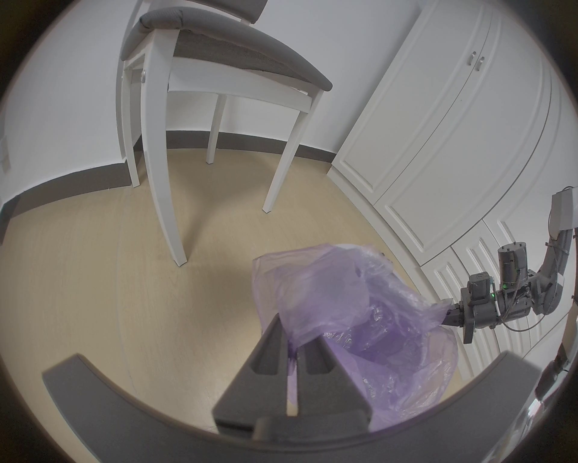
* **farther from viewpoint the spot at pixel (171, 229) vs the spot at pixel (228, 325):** the spot at pixel (228, 325)
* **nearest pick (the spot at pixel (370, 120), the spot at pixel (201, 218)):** the spot at pixel (201, 218)
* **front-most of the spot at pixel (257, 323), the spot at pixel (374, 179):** the spot at pixel (257, 323)
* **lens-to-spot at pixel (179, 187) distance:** 479mm
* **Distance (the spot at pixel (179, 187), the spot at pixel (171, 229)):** 340mm
